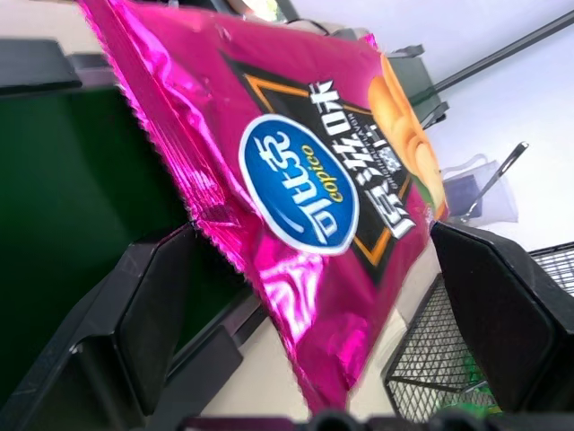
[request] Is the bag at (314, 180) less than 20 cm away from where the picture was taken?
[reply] yes
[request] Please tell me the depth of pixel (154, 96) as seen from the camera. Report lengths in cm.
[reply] 8.8 cm
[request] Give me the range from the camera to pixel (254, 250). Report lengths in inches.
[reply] 3.5 in
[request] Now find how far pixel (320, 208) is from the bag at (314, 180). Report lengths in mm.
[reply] 10 mm
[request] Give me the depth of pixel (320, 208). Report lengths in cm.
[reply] 10.4 cm
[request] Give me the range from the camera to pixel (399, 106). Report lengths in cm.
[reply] 18.1 cm
